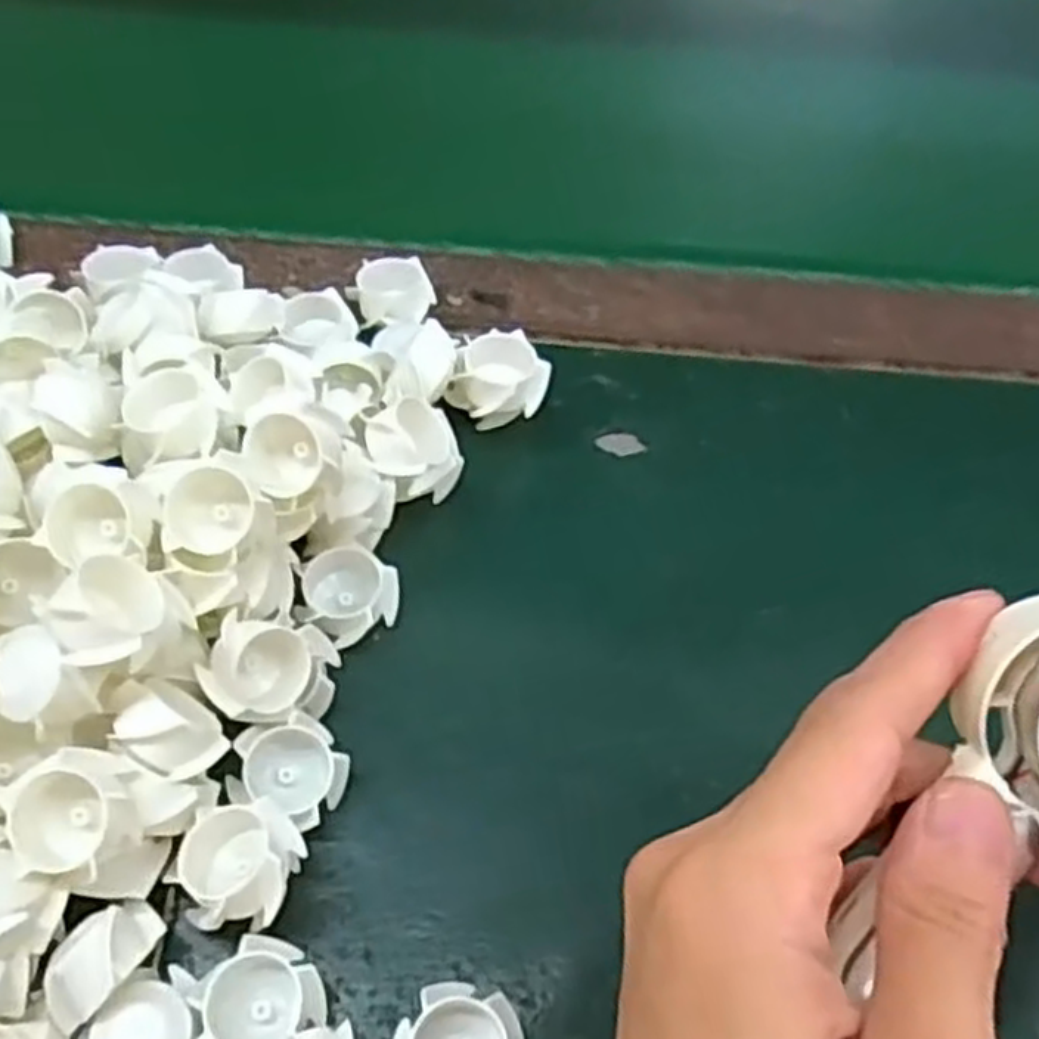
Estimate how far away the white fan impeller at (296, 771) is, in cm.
30.2
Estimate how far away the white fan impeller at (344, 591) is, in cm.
33.2
